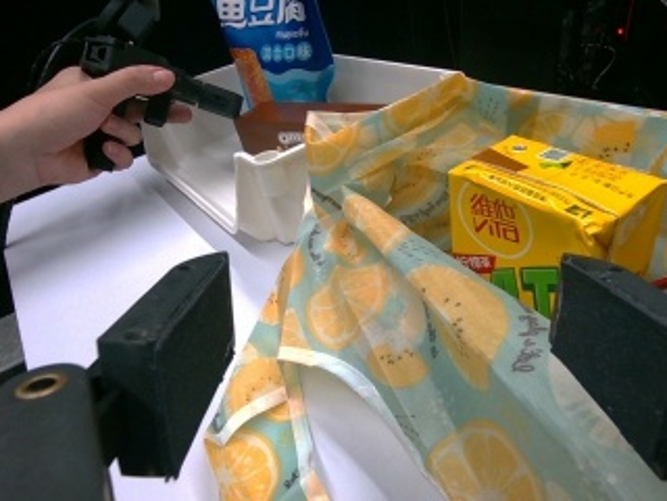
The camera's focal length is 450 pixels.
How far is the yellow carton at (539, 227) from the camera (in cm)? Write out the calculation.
Real size ≈ 7.3 cm
Edges: (449, 201), (647, 259)
Apparent size = √((647 - 449)² + (259 - 201)²) = 206 px
Depth = focal length × real size / apparent size = 450 × 7.3 / 206 = 15.9 cm
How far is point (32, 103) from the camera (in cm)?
34.8
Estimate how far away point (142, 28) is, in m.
0.389
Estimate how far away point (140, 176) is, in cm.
51.2
